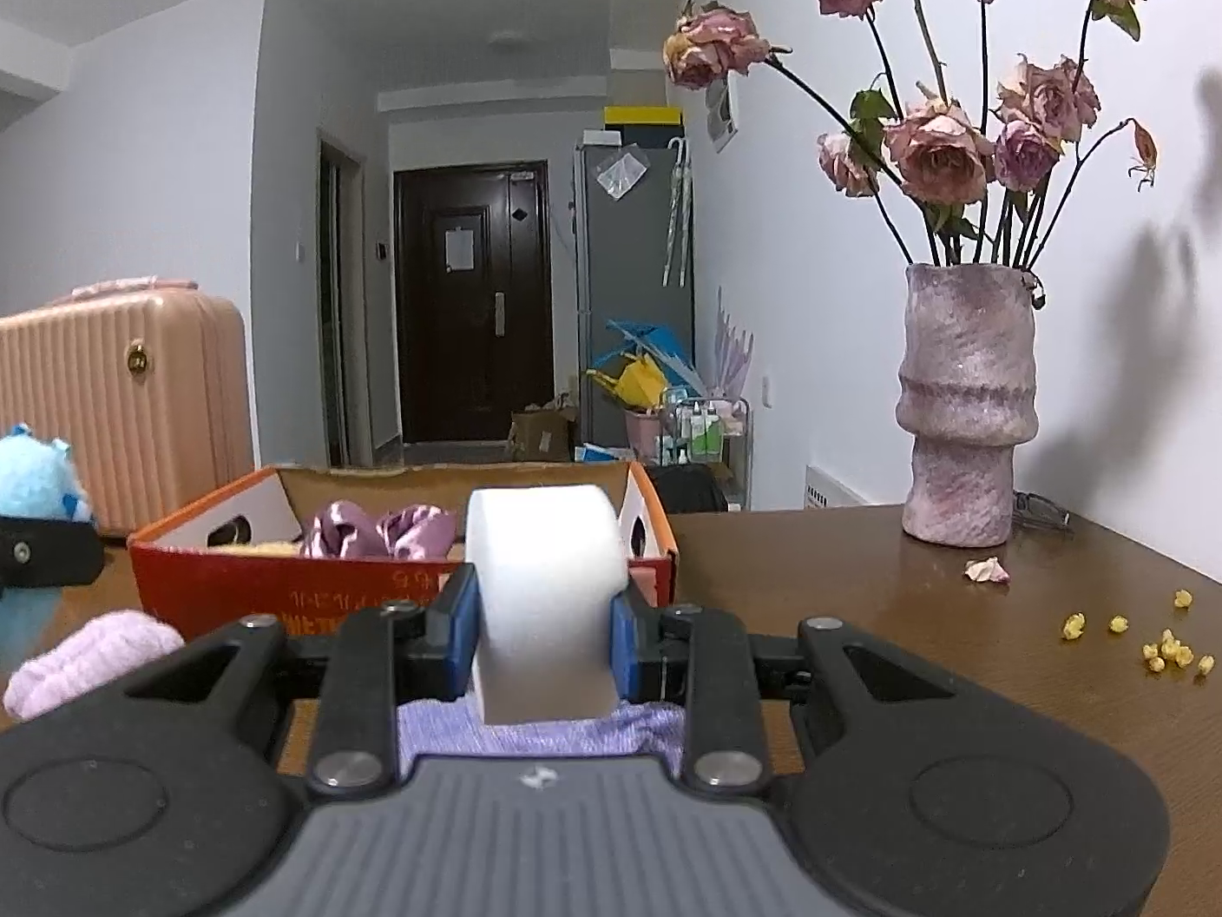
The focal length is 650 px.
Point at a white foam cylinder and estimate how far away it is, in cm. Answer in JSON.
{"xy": [545, 596], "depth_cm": 11.9}
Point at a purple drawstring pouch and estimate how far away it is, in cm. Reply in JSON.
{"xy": [541, 739], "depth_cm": 21.8}
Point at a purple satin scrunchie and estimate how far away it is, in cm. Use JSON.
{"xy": [376, 531], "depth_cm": 34.2}
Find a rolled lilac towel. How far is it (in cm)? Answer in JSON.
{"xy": [94, 656], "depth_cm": 23.7}
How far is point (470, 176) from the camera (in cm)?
459.9
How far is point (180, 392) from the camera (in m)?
0.499
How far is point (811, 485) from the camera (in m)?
1.407
